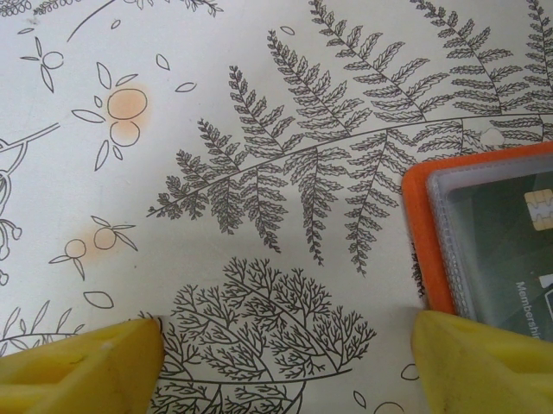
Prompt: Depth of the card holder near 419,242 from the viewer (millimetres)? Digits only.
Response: 97

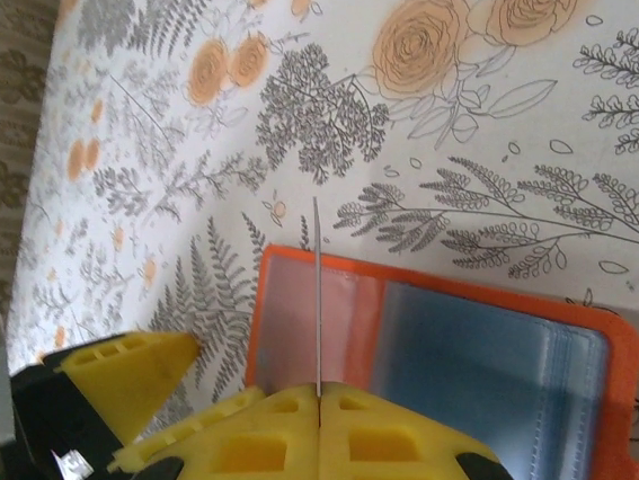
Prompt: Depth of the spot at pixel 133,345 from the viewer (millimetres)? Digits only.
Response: 226

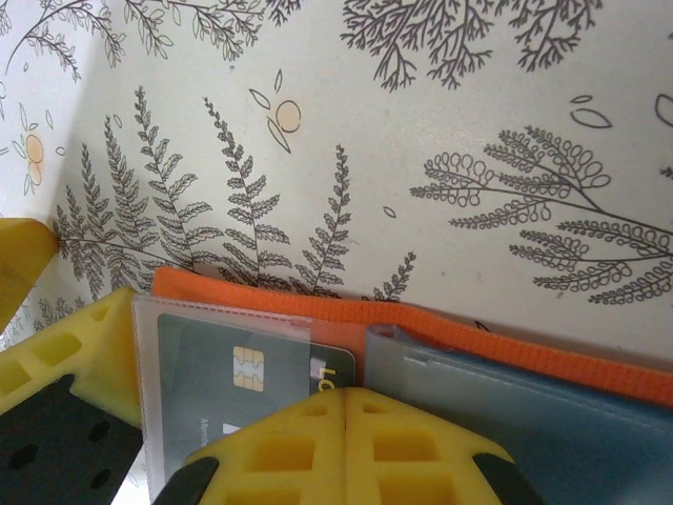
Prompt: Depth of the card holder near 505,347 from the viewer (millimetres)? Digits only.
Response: 77

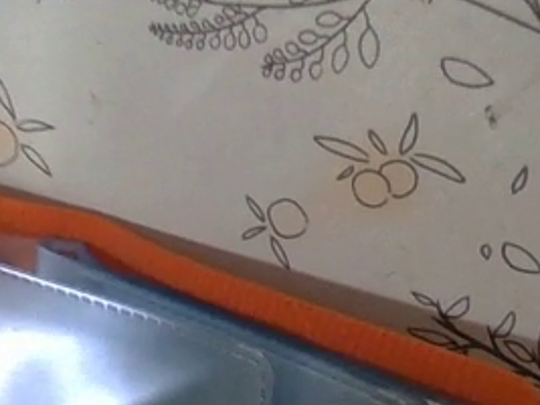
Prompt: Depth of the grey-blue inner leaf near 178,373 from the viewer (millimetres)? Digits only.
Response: 109

